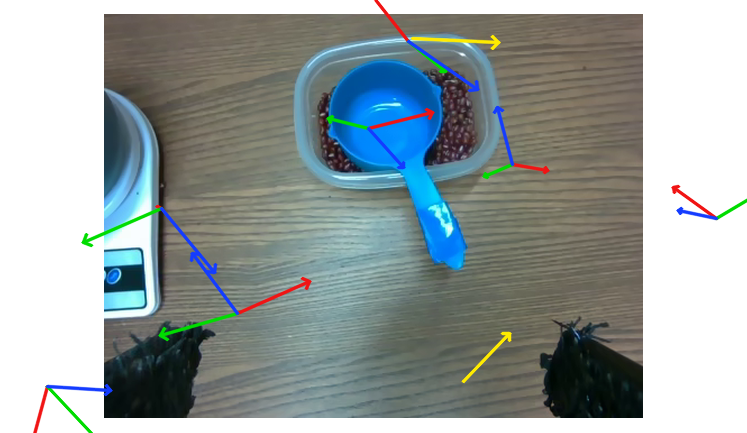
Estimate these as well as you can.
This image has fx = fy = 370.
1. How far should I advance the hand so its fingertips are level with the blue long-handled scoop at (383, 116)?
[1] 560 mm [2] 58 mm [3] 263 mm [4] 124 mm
[3] 263 mm
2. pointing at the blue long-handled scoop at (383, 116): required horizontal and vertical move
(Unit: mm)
2 mm right / 15 mm up.
